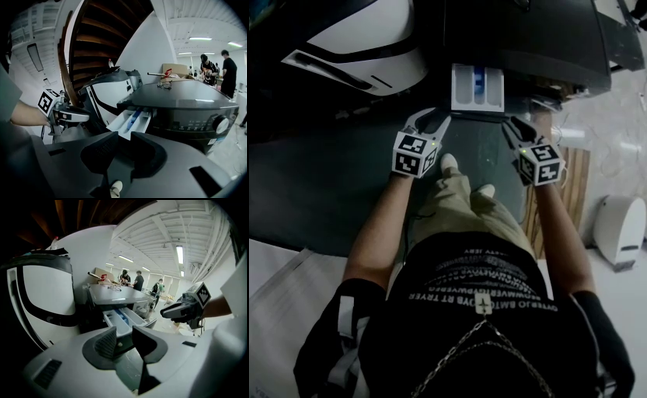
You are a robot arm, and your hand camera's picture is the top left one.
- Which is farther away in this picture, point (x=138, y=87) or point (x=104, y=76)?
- Point (x=138, y=87)
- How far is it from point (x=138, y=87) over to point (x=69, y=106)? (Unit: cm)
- 119.8 cm
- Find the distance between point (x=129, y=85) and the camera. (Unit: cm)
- 76.0 cm
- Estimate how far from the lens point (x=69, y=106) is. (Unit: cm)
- 20.7 cm
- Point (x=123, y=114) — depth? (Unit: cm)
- 32.1 cm
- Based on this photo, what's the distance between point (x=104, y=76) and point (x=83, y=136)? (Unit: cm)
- 170.4 cm
